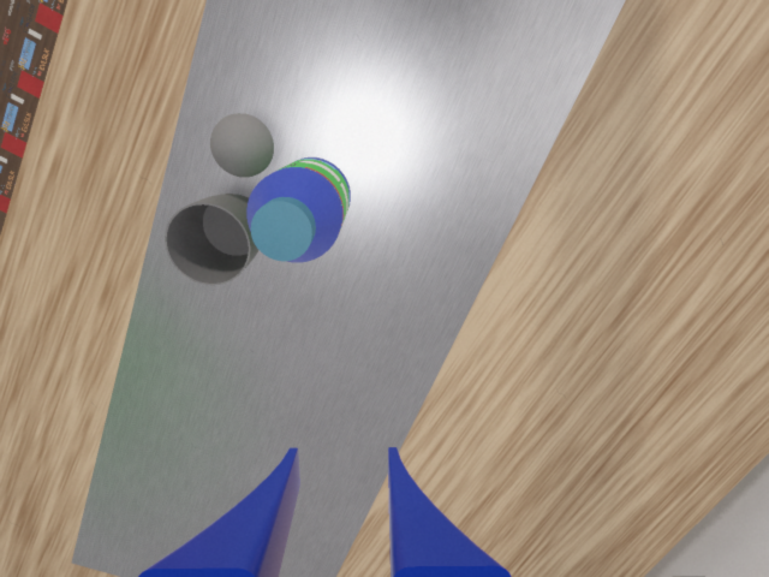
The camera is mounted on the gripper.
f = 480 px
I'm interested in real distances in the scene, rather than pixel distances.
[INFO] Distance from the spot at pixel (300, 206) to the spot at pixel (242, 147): 8.6cm
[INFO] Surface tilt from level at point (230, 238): 0 degrees
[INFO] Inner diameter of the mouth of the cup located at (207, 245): 5.0cm
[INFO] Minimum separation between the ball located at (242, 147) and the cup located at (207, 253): 1.3cm
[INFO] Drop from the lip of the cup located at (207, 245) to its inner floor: 5.3cm
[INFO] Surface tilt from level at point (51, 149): 0 degrees
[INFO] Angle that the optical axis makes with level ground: 70 degrees
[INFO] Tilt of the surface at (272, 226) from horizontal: 0 degrees
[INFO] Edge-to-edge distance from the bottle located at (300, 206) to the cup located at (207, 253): 0.9cm
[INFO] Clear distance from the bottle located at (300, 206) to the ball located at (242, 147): 0.8cm
